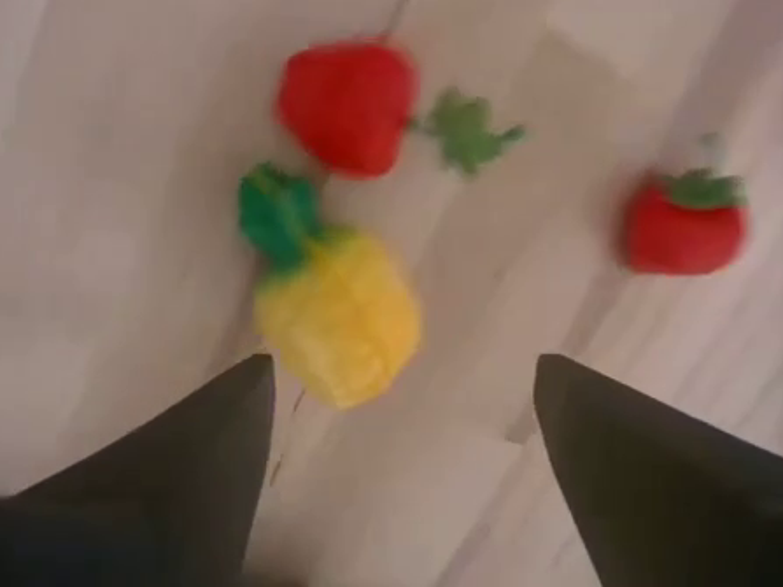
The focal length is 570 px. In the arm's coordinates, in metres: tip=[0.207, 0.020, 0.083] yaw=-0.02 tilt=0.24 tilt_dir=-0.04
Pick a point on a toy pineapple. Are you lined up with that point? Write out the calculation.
Toy pineapple: pixel (335, 300)
Going straight down, the gripper lands at: (343, 260)
Offset right in the image ≈ -0.004 m
Offset up in the image ≈ -0.010 m
Image right, in the arm's axes = (cos(yaw), sin(yaw)) = (cos(-0.02), sin(-0.02)) = (1.000, -0.020)
Image up, in the arm's axes = (-sin(yaw), cos(yaw)) = (0.020, 1.000)
Move = offset right · image right + offset up · image up = -0.004 · (1.000, -0.020) + (-0.010) · (0.020, 1.000) = (-0.004, -0.010) m
New position = tip + move = (0.207, 0.020) + (-0.004, -0.010) = (0.203, 0.010) m
Distance to move = √((-0.004)² + (-0.010)²) = 0.011 m
Lined up (within 0.02 m)? 0.011 < 0.02, so yes
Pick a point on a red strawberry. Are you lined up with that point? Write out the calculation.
Red strawberry: pixel (351, 79)
Going straight down, the gripper lands at: (343, 260)
Offset right in the image ≈ 0.005 m
Offset up in the image ≈ 0.050 m
Image right, in the arm's axes = (cos(yaw), sin(yaw)) = (cos(-0.02), sin(-0.02)) = (1.000, -0.020)
Image up, in the arm's axes = (-sin(yaw), cos(yaw)) = (0.020, 1.000)
Move = offset right · image right + offset up · image up = 0.005 · (1.000, -0.020) + 0.050 · (0.020, 1.000) = (0.006, 0.050) m
New position = tip + move = (0.207, 0.020) + (0.006, 0.050) = (0.213, 0.070) m
Distance to move = √(0.006² + 0.050²) = 0.050 m
Lined up (within 0.02 m)? 0.050 ≥ 0.02, so no
